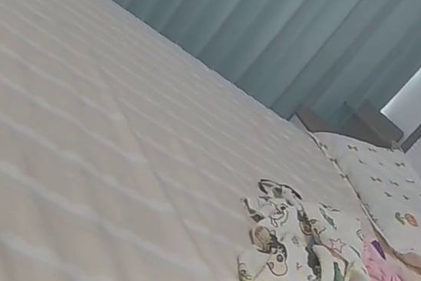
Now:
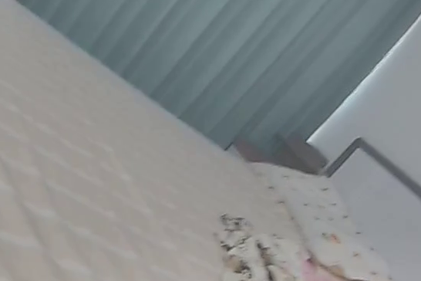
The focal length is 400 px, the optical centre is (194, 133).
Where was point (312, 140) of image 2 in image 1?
[386, 111]
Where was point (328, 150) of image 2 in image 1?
[404, 122]
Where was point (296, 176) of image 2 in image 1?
[365, 148]
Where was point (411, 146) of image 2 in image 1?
out of view
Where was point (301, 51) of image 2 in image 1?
[369, 8]
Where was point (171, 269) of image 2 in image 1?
[152, 236]
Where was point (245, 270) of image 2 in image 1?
[276, 249]
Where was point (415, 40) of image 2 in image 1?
out of view
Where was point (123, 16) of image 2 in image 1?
out of view
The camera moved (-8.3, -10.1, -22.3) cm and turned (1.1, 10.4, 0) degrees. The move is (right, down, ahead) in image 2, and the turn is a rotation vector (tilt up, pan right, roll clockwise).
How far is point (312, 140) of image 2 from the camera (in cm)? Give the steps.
In image 1: (386, 111)
Lens distortion: too large to triangulate
Estimated depth ~ 221.5 cm
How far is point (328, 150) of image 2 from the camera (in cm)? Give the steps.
In image 1: (404, 122)
Lens distortion: too large to triangulate
Estimated depth ~ 208.0 cm
